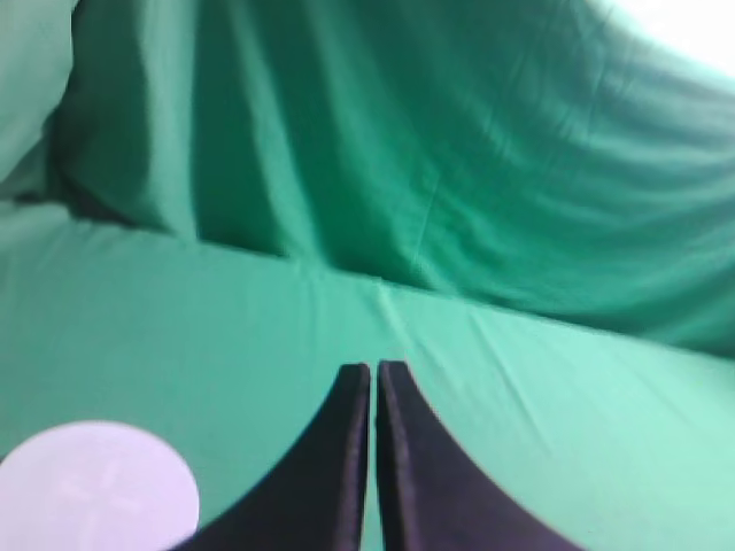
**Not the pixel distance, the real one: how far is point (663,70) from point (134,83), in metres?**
0.632 metres

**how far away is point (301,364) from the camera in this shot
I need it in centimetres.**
54.0 centimetres

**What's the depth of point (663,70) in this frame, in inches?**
28.2 inches

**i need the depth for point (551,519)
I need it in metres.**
0.453 metres

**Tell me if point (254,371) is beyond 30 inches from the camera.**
No

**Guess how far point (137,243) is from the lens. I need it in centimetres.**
65.9 centimetres

